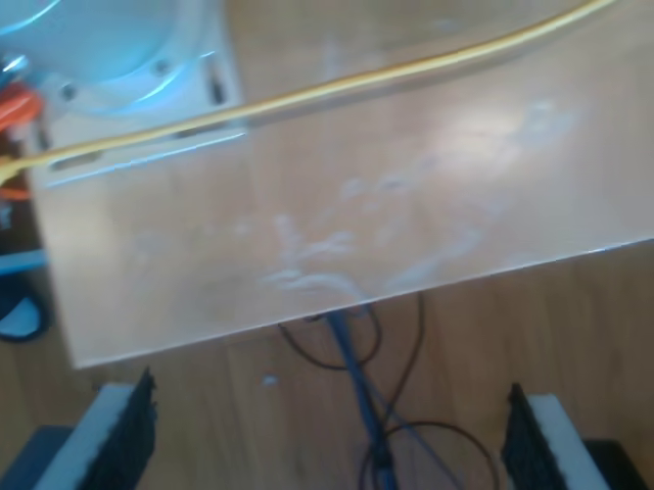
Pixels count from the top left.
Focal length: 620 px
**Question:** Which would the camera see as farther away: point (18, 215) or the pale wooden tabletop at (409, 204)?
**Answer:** point (18, 215)

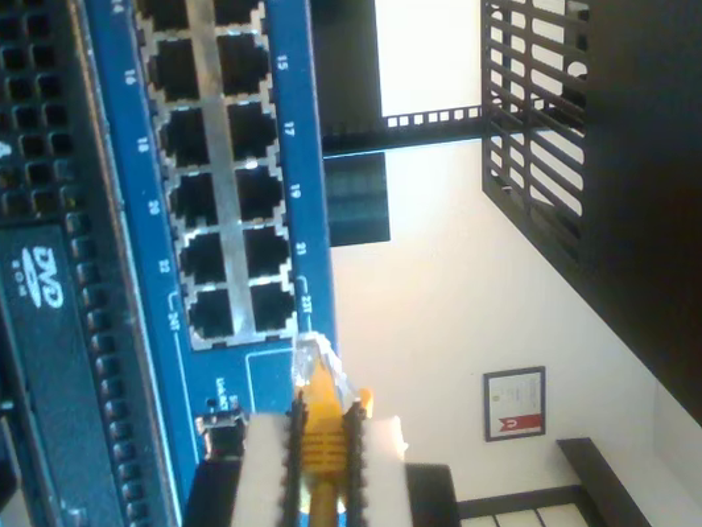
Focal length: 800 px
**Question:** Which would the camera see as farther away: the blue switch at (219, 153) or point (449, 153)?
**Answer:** point (449, 153)

